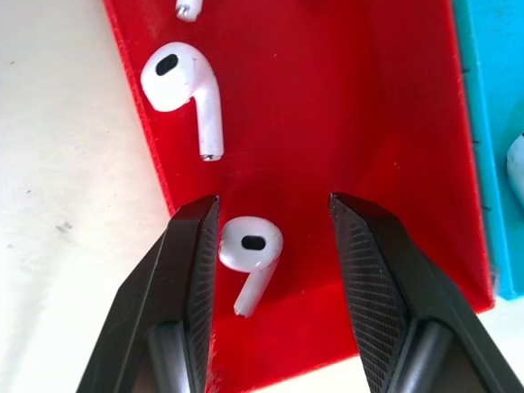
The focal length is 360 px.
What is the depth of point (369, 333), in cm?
7.3
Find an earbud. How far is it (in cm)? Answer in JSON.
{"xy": [177, 75], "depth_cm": 9.2}
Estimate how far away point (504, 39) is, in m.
0.126
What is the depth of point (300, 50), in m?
0.117
